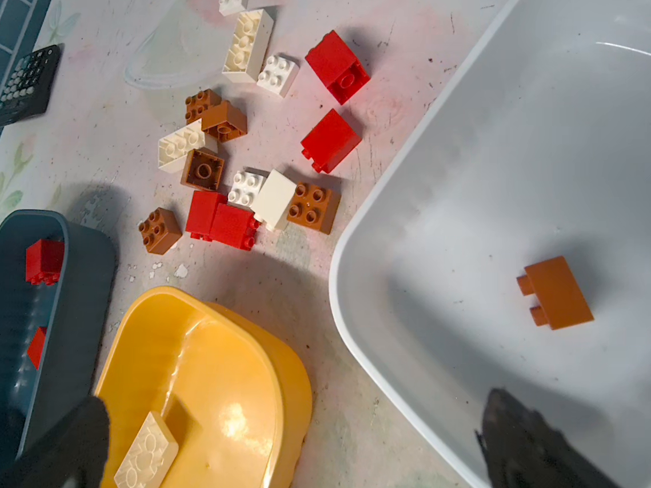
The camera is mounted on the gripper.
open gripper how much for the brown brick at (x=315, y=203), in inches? Looks like 1.4 in.
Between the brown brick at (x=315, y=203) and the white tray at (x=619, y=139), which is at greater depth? The brown brick is the more distant one.
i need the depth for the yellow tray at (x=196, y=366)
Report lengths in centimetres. Depth: 34.0 cm.
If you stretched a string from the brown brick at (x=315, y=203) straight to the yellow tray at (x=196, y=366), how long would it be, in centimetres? 17.3 cm or so.
